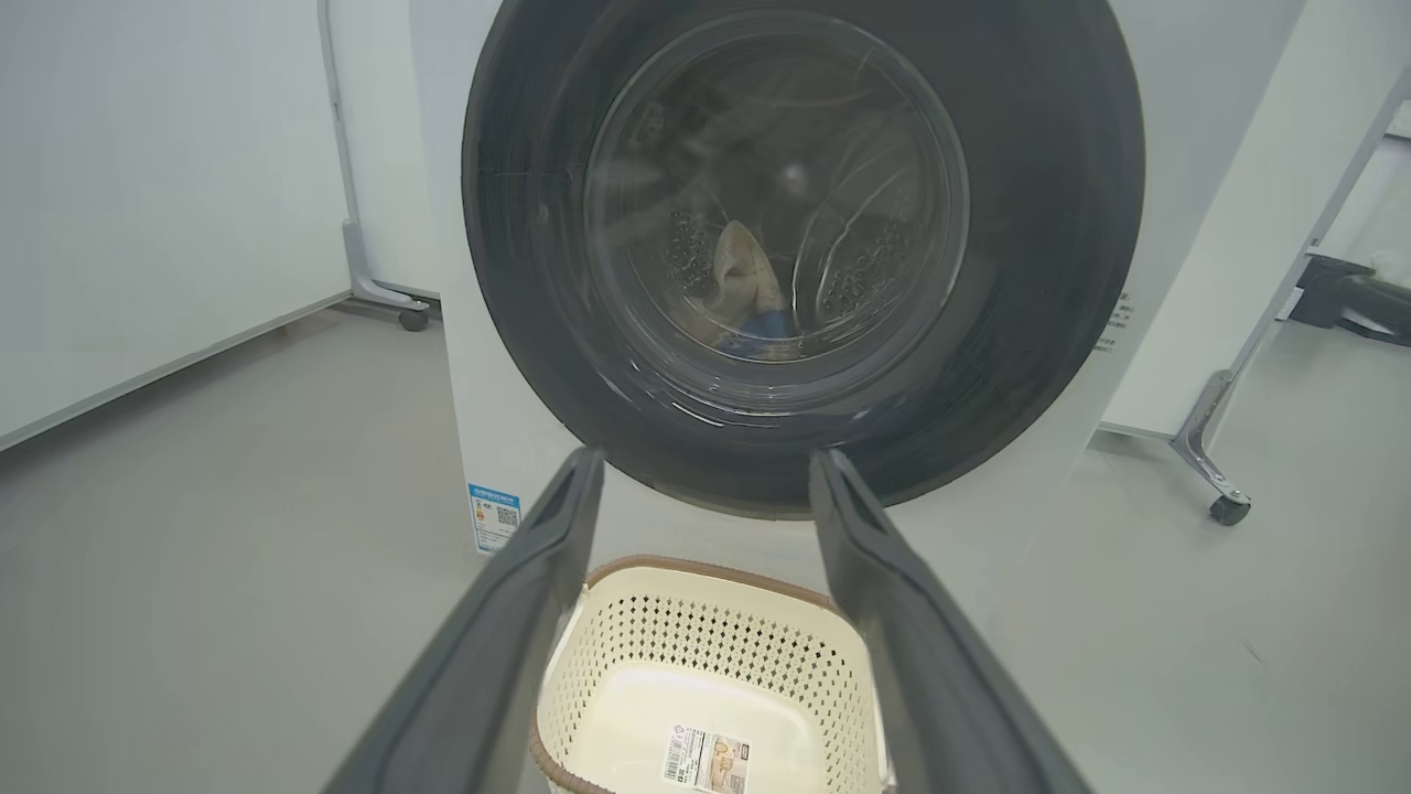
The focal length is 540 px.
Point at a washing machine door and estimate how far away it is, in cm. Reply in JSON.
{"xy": [529, 222], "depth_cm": 43.9}
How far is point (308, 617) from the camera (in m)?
0.608
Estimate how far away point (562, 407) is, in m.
0.498
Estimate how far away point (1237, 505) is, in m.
0.935
